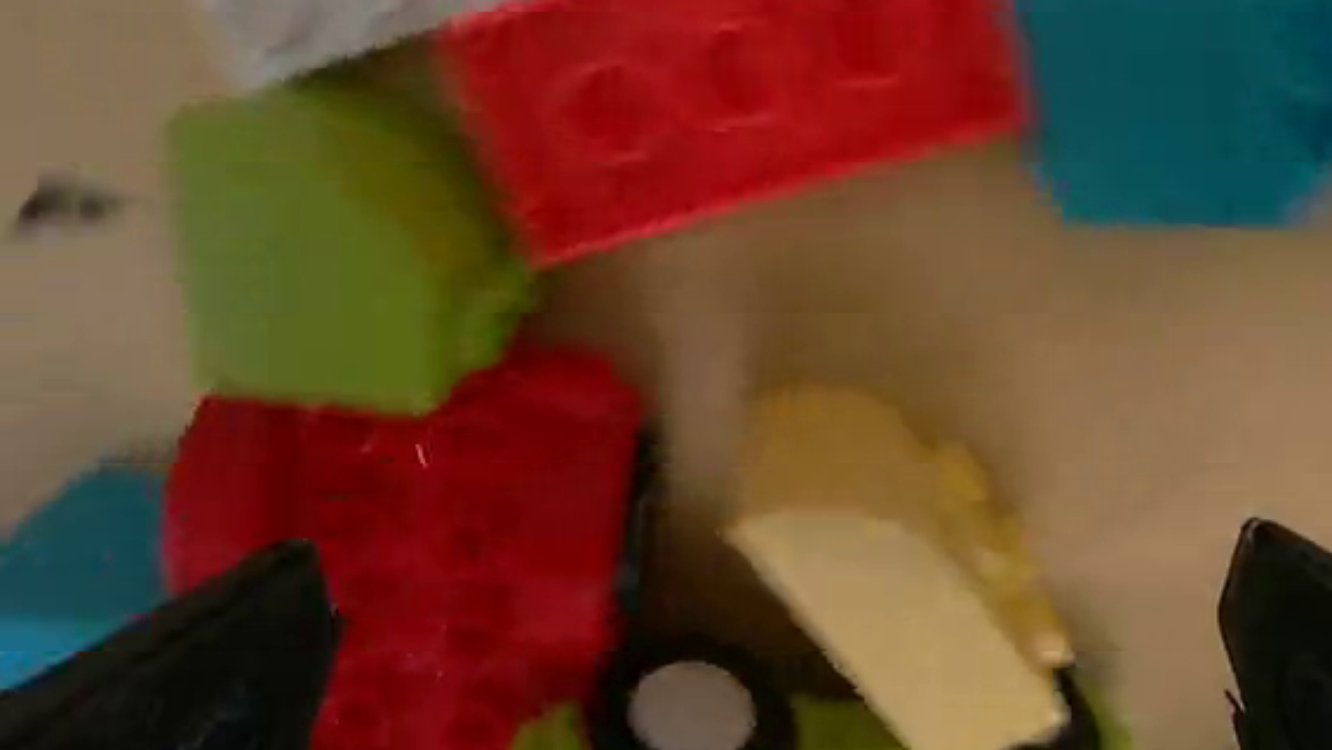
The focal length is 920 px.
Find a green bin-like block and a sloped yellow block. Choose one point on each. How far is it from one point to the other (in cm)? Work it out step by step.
Green bin-like block: pixel (353, 271), depth ≈ 10.4 cm
Sloped yellow block: pixel (875, 532), depth ≈ 11.3 cm
Offset in the image plane ≈ 6.9 cm
Depth offset = 11.3 − 10.4 = 0.9 cm
Distance = √(offset in the image plane² + depth offset²) = √(6.9² + 0.9²) = 7.0 cm
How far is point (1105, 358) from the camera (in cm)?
13.8
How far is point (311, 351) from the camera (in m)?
0.107
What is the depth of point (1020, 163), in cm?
12.9
